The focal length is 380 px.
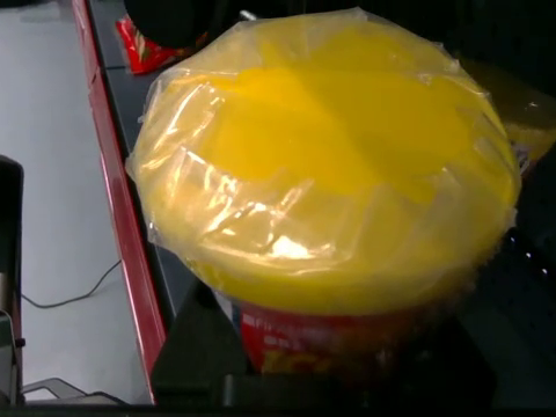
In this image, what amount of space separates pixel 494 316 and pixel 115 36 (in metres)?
0.645

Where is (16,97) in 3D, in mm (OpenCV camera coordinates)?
(-1262, -535, 1791)

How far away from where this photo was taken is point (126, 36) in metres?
0.580

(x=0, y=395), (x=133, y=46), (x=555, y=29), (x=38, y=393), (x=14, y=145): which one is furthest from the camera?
(x=14, y=145)

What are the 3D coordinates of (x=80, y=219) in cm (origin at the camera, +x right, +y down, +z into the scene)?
(-73.3, 4.2, 138.7)

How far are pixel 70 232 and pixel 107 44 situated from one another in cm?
97.6

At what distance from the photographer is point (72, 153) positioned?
158.6 cm

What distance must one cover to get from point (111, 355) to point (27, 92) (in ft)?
4.685

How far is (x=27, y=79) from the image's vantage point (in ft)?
6.178

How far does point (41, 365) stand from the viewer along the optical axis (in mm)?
1096

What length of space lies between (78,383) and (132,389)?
15.9 cm

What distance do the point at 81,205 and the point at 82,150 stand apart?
307mm

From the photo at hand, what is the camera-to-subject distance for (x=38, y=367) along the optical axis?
1093 mm

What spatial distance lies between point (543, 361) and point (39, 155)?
5.852 feet

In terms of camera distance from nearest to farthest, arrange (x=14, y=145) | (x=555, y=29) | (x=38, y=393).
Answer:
(x=555, y=29) → (x=38, y=393) → (x=14, y=145)

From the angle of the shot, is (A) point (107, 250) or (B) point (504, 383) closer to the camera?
(B) point (504, 383)

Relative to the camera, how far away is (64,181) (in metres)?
1.493

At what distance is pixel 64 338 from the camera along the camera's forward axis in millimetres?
1145

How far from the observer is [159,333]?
0.322 m

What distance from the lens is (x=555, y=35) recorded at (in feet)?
0.918

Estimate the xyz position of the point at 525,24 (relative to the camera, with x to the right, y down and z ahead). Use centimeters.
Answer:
(19.2, -14.3, 29.7)

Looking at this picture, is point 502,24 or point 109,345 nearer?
point 502,24

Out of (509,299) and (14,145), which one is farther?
(14,145)
